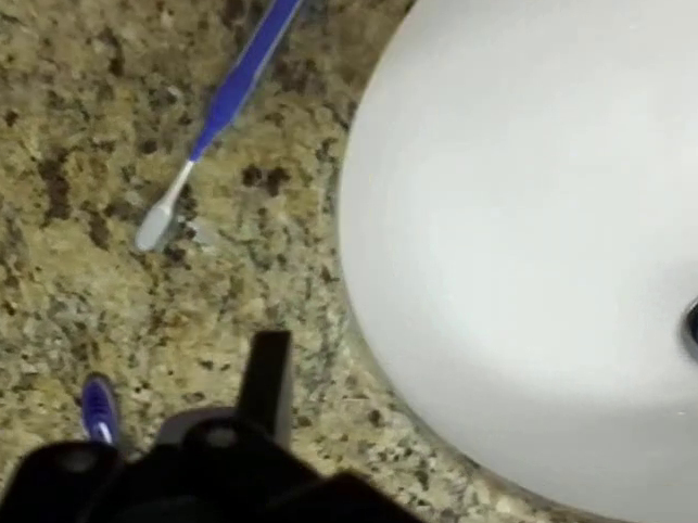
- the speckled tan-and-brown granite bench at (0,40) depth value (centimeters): 35.7
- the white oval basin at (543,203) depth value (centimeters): 36.3
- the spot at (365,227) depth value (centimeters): 37.0
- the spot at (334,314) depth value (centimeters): 38.2
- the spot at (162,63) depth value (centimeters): 35.2
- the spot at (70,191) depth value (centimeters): 37.7
